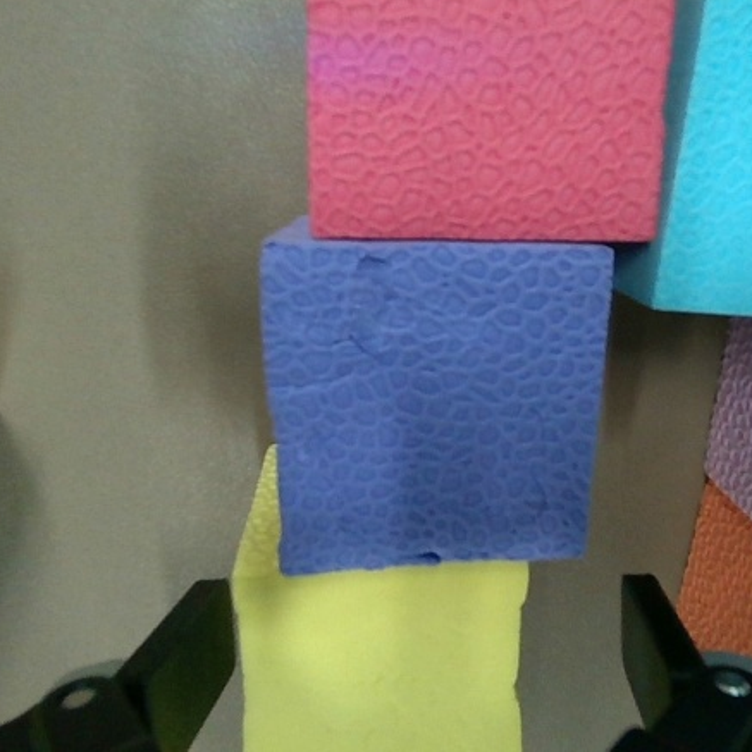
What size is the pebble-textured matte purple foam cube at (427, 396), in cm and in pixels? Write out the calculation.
Physical span ≈ 5.5 cm
Endpoints: (269, 396), (599, 396)
Span in pixels = 599 - 269 = 330 px
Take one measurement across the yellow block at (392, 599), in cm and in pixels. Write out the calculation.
Physical span ≈ 5.4 cm
Endpoints: (234, 599), (523, 599)
Span in pixels = 523 - 234 = 289 px
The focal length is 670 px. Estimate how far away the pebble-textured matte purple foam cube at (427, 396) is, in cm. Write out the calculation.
Depth = focal length × physical span / span in pixels = 670 × 5.5 / 330 = 11.2 cm
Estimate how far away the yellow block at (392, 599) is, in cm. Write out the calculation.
Depth = focal length × physical span / span in pixels = 670 × 5.4 / 289 = 12.5 cm
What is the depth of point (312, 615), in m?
0.122
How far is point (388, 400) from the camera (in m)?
0.110
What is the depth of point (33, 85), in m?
0.147
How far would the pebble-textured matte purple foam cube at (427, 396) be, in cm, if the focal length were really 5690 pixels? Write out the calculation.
Depth = focal length × physical span / span in pixels = 5690 × 5.5 / 330 = 94.8 cm
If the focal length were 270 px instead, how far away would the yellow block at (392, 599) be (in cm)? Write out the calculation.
Depth = focal length × physical span / span in pixels = 270 × 5.4 / 289 = 5.0 cm
